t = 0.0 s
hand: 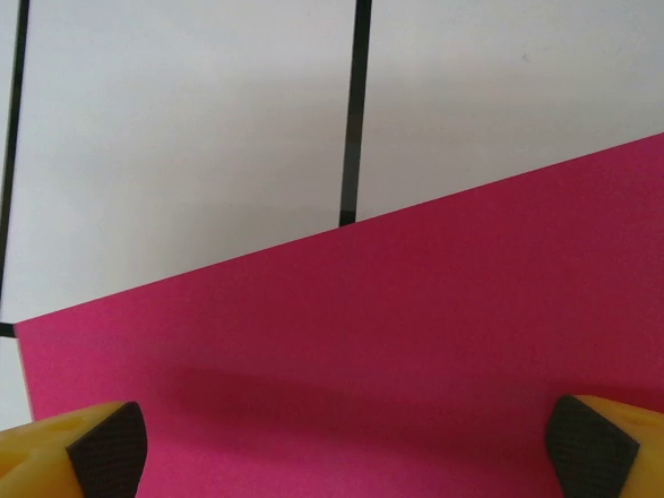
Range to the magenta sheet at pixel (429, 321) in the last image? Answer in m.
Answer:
0.099 meters
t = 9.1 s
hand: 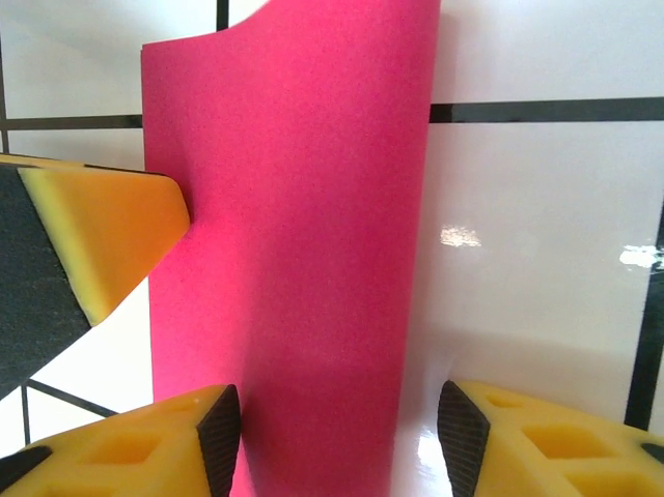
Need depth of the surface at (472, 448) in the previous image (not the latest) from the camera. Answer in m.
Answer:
0.095 meters
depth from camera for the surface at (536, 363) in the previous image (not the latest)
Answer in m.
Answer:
0.093 meters
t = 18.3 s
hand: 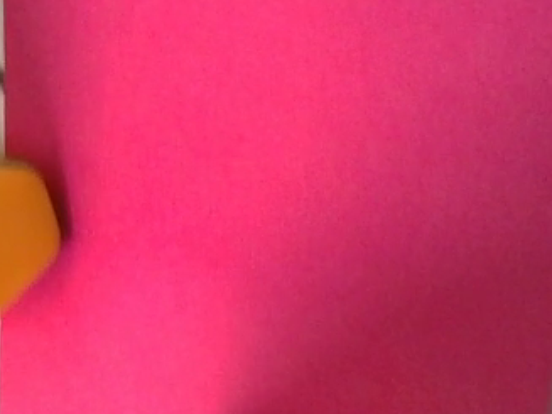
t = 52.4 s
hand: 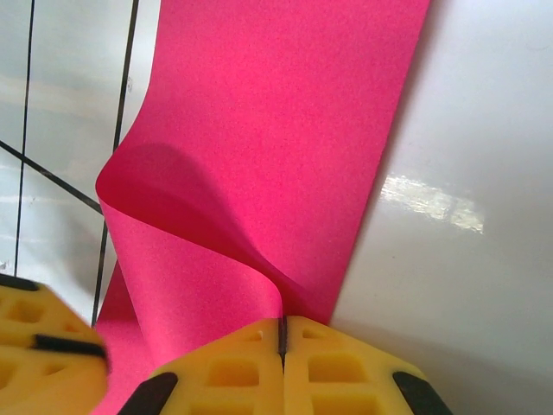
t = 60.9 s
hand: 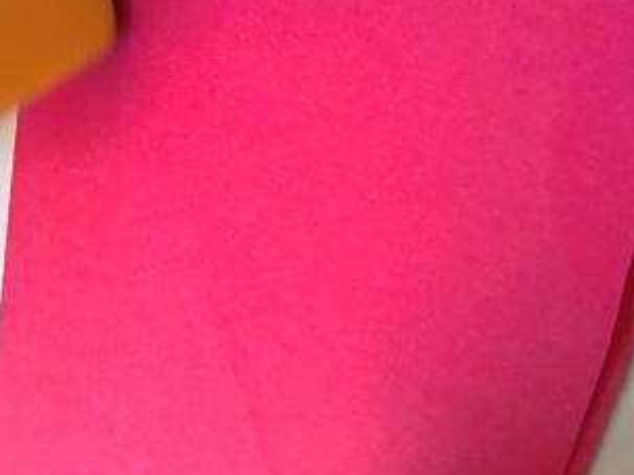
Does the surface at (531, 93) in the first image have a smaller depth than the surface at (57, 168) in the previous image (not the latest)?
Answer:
yes
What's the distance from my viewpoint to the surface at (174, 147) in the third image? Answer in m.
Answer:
0.096 meters
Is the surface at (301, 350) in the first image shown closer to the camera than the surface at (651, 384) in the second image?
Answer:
no
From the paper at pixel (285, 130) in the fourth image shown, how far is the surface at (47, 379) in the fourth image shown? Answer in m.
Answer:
0.095 meters
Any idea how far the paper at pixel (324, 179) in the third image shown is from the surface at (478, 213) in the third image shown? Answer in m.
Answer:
0.018 meters
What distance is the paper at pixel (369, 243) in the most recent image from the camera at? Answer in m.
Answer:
0.088 meters
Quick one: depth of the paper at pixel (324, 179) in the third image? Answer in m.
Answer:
0.082 meters
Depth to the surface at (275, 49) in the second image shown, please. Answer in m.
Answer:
0.093 meters
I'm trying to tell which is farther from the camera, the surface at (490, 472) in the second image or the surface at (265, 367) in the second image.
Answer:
the surface at (265, 367) in the second image
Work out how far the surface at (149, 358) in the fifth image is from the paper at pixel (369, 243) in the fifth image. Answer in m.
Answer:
0.040 meters
